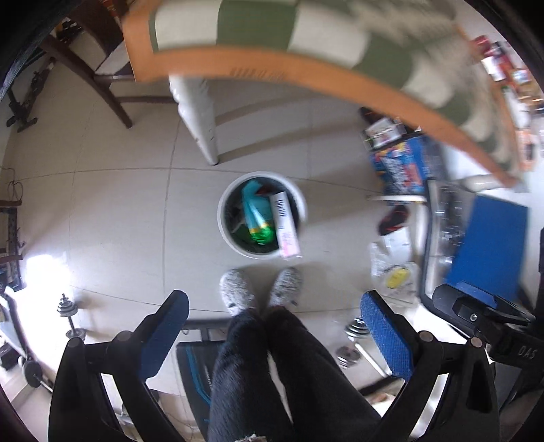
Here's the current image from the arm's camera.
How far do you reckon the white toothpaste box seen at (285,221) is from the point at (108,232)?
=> Approx. 719 millimeters.
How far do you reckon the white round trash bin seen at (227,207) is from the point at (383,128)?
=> Approx. 698 millimeters.
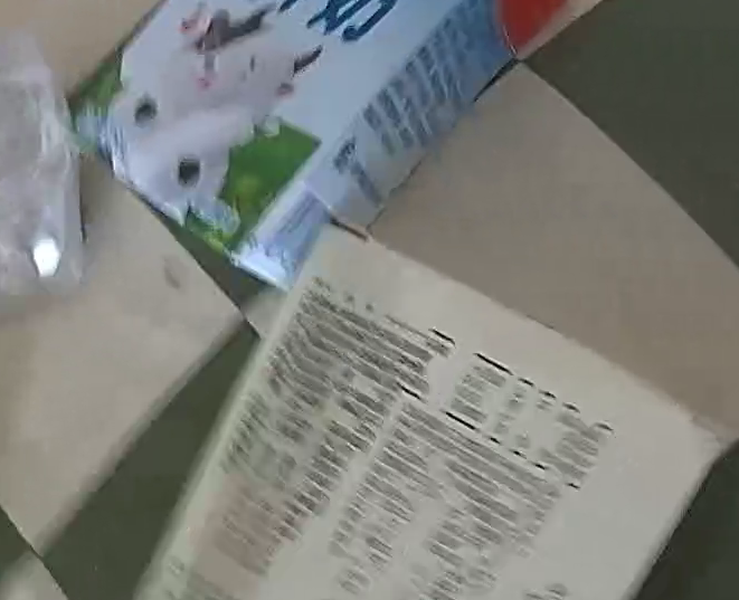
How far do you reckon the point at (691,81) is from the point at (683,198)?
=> Approx. 32 millimeters.
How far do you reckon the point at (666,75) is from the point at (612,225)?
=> Approx. 43 millimeters.
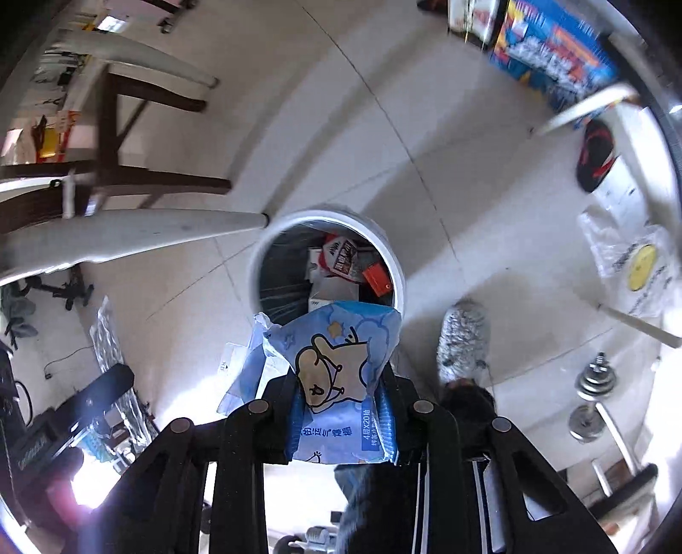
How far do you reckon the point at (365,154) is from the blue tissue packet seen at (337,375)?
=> Approx. 521 millimeters.
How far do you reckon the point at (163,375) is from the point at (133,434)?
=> Approx. 725 millimeters.
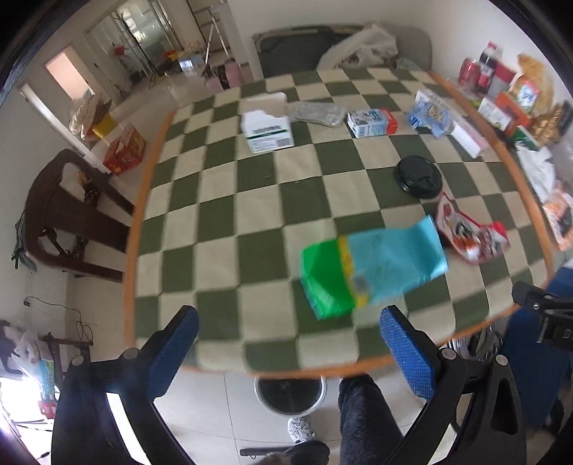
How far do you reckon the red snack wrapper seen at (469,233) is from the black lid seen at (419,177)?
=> Approx. 115 millimeters.
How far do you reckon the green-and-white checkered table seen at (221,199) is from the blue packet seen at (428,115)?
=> Approx. 423 millimeters.
